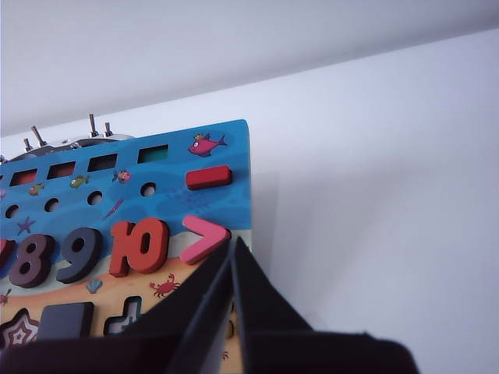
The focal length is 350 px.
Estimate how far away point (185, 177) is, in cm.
25.4
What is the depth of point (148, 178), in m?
0.271
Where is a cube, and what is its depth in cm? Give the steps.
Position in the image: (64, 321)
Edges: (40, 323), (91, 319)
Size in pixels = √((91 − 40)² + (323 − 319)²) = 51 px
Actual size ≈ 3.4 cm
Distance from the camera = focal length × actual size / size in pixels = 350 × 3.4 / 51 = 23.3 cm
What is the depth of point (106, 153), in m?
0.295
